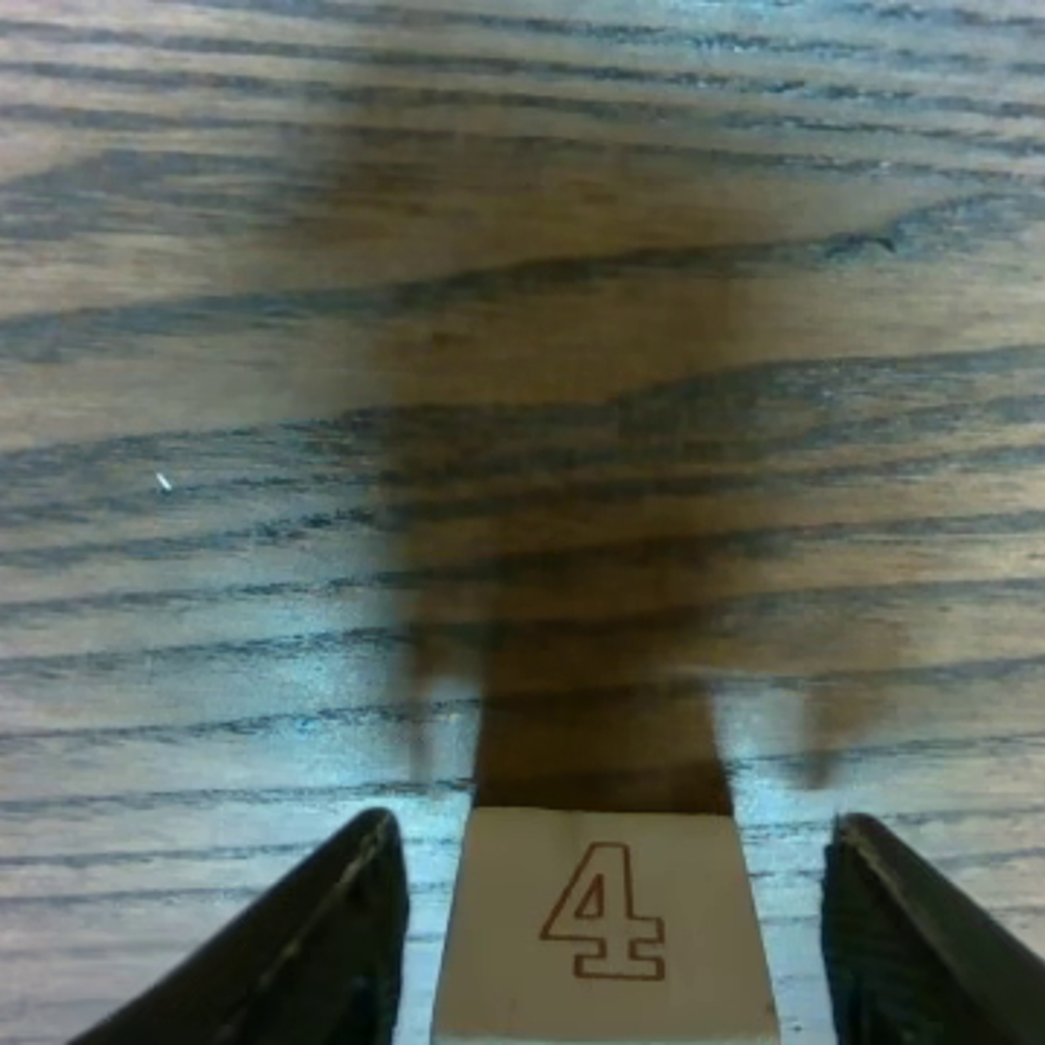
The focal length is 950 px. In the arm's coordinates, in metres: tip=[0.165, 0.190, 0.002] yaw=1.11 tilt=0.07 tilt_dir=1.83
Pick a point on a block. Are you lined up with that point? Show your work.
Block: pixel (602, 944)
Where the gripper would land: (608, 864)
Offset right in the image ~ 0.000 m
Offset up in the image ~ -0.001 m
Image right, in the arm's axes = (cos(yaw), sin(yaw)) = (cos(1.11), sin(1.11)) = (0.445, 0.896)
Image up, in the arm's axes = (-sin(yaw), cos(yaw)) = (-0.896, 0.445)
Move = offset right * image right + offset up * image up = 0.000 * (0.445, 0.896) + (-0.001) * (-0.896, 0.445) = (0.001, 0.000) m
Goal = tip + move = (0.165, 0.190) + (0.001, 0.000) = (0.166, 0.190) m
Distance to move = sqrt(0.001**2 + 0.000**2) = 0.001 m
Lined up (within 0.02 m)? 0.001 < 0.02, so yes
